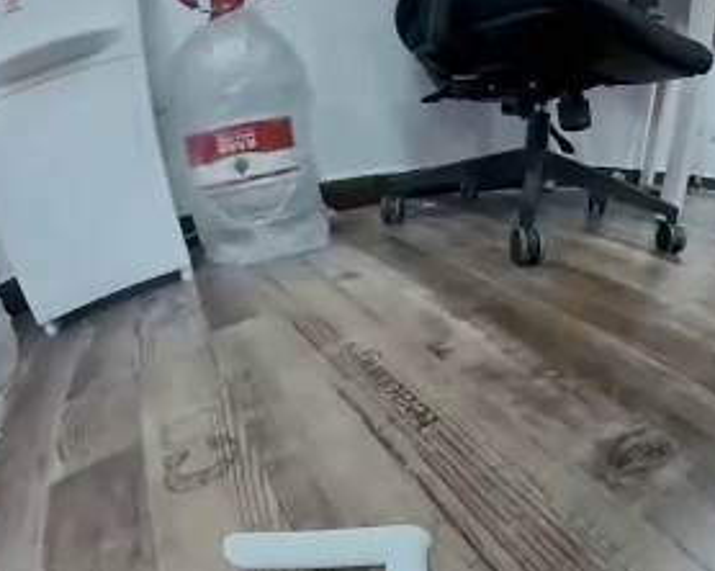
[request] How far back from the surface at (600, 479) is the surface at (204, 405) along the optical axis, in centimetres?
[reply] 16.1 cm, approximately.
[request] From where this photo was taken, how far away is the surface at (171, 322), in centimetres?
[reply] Somewhere near 57.5 cm.
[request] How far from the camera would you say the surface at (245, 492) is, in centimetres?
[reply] Maybe 25.8 cm.
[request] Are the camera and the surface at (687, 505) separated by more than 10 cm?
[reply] yes
